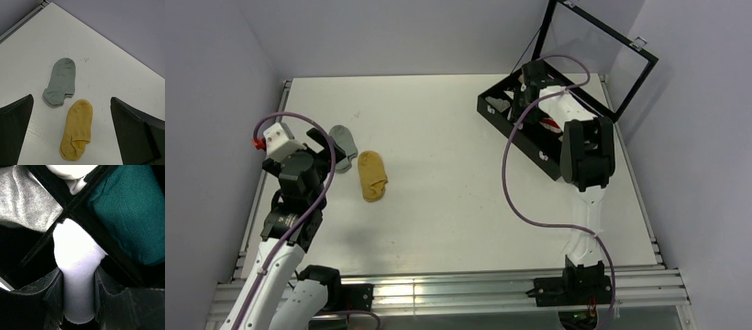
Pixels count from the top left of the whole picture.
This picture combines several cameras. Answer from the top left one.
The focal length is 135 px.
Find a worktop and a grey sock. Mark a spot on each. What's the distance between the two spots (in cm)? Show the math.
Worktop: pixel (122, 68), depth ≈ 54.4 cm
Grey sock: pixel (60, 81), depth ≈ 40.7 cm
Gap across the image ≈ 23.8 cm
Depth gap = 54.4 − 40.7 = 13.7 cm
Distance = √(gap across the image² + depth gap²) = √(23.8² + 13.7²) = 27.5 cm
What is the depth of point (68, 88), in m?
0.41
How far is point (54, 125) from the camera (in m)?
0.35
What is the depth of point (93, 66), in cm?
49.3
